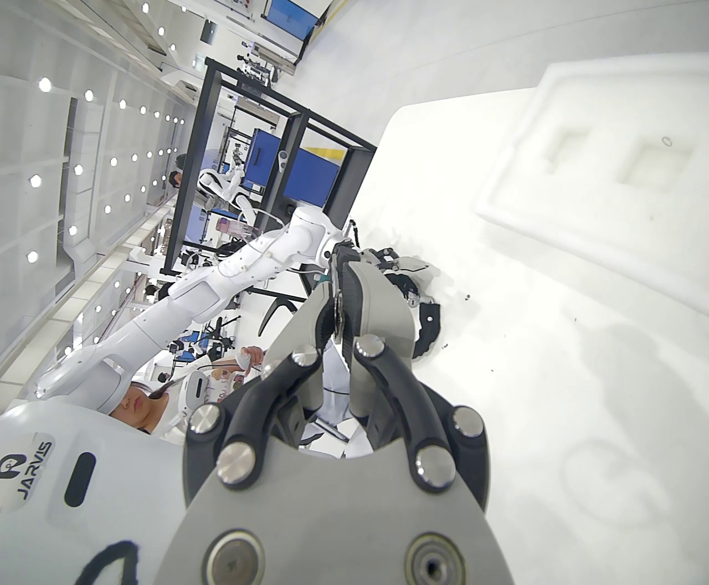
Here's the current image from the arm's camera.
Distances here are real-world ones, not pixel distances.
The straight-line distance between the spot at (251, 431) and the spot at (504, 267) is 38 cm.
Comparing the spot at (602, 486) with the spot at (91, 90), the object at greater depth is the spot at (91, 90).
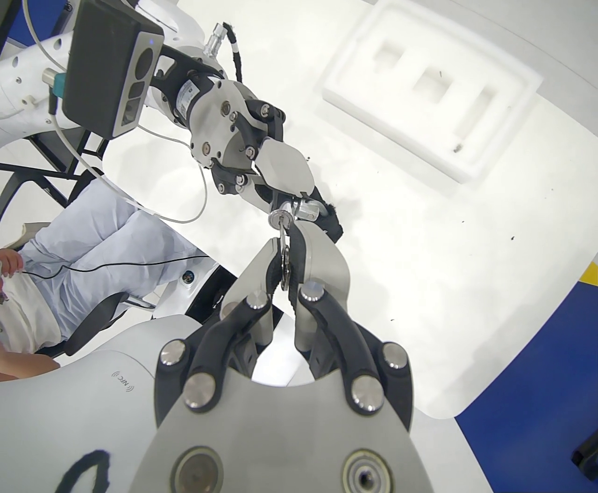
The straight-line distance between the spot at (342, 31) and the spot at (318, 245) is 51 cm.
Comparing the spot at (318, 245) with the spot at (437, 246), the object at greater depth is the spot at (437, 246).
